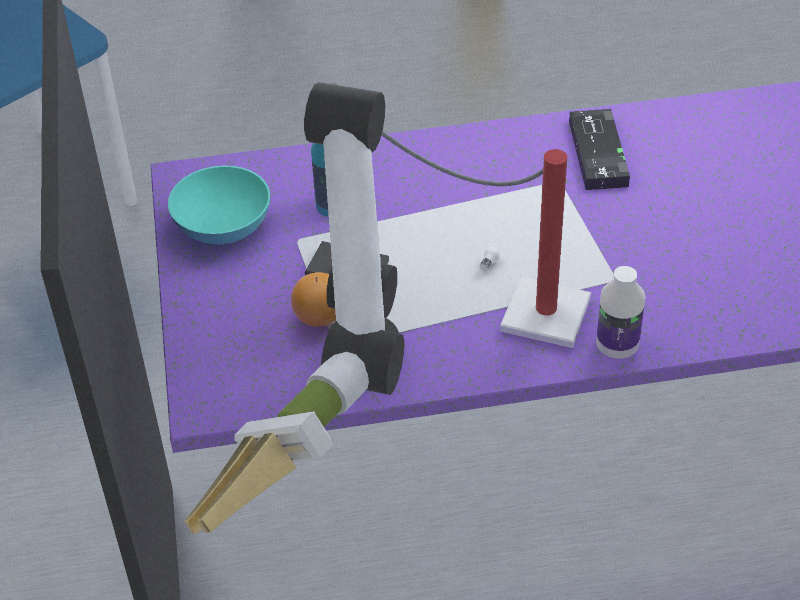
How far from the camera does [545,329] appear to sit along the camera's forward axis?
1997mm

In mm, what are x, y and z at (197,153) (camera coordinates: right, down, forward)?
(-493, -357, 3592)

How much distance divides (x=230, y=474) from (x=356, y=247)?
0.297 metres

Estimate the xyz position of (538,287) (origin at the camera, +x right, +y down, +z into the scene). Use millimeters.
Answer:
(187, -17, 1988)

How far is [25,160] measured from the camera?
3.592m

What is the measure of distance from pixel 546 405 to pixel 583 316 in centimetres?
99.8

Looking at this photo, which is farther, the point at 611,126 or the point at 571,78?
the point at 571,78

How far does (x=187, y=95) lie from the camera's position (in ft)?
12.317

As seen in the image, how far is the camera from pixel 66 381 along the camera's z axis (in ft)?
10.115

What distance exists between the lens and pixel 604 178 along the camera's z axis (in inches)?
86.76

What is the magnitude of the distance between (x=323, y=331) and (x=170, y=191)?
386mm

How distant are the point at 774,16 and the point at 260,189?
7.206 ft

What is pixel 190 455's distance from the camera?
115.58 inches

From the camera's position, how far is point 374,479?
113.42 inches

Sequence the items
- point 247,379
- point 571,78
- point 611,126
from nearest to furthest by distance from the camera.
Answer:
point 247,379 → point 611,126 → point 571,78

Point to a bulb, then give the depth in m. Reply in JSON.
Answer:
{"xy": [489, 258], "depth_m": 2.093}

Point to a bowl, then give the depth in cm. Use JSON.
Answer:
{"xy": [219, 204], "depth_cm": 220.9}

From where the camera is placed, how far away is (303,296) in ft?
6.528

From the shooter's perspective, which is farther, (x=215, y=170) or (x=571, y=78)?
(x=571, y=78)
